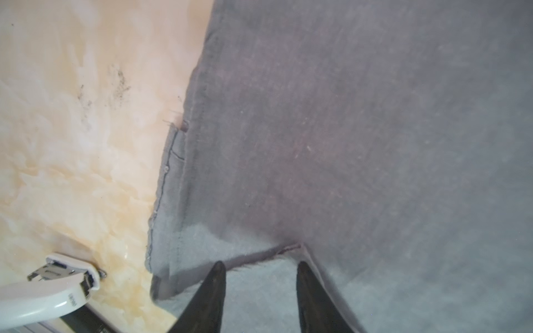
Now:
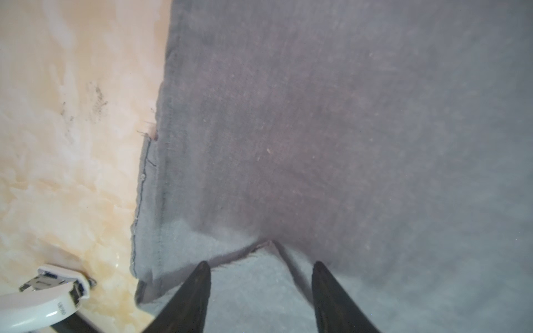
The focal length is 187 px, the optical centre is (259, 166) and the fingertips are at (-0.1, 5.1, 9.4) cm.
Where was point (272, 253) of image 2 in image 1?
[302, 256]
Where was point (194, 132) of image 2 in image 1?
[227, 124]
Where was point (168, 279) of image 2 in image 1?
[184, 276]
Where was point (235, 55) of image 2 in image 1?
[281, 42]
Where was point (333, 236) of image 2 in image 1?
[371, 242]
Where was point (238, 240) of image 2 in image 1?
[264, 240]
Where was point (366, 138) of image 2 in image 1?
[421, 140]
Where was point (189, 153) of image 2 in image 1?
[219, 147]
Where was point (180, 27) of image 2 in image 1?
[225, 6]
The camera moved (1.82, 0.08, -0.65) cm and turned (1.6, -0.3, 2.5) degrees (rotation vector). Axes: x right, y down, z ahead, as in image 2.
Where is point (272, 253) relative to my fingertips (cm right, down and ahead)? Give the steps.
Match in image 1: (302, 256)
Lens distortion: small
With the camera's turn undone = (302, 256) rotated by (-1.6, 0.3, -2.5) degrees = (308, 261)
Disparity in x = 308 - 272 = 36 px
Pixels from centre = 308 - 259 = 49 px
Depth = (focal length * move right - pixels from centre * move ahead) / disparity = (187 * 1.82 - 49 * (-0.65)) / 36 = (340.34 - (-31.85)) / 36 = 372.19 / 36 = 10.3 cm
Right of the camera ~ 0.7 cm
Down from the camera ~ 4.5 cm
From the fingertips = (right, down, depth) - fingertips = (0.7, 4.5, 10.3) - (-0.1, 5.1, 9.4) = (0.8, -0.6, 0.9) cm
Is that point where the fingertips would close? maybe
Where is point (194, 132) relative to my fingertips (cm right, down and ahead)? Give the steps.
Match in image 1: (227, 124)
Lens distortion: small
With the camera's turn undone = (227, 124) rotated by (-1.6, 0.3, -2.5) degrees = (227, 131)
Disparity in x = 227 - 194 = 33 px
Pixels from centre = 227 - 259 = -32 px
Depth = (focal length * move right - pixels from centre * move ahead) / disparity = (187 * 1.82 - (-32) * (-0.65)) / 33 = (340.34 - 20.8) / 33 = 319.54 / 33 = 9.7 cm
Right of the camera = (x - centre x) * depth / focal length = (194 - 259) * 9.7 / 187 = -3.4 cm
Down from the camera = (y - centre y) * depth / focal length = (132 - 166) * 9.7 / 187 = -1.8 cm
From the fingertips = (right, down, depth) - fingertips = (-3.4, -1.8, 9.7) - (-0.1, 5.1, 9.4) = (-3.3, -6.9, 0.3) cm
Is that point where the fingertips would close? no
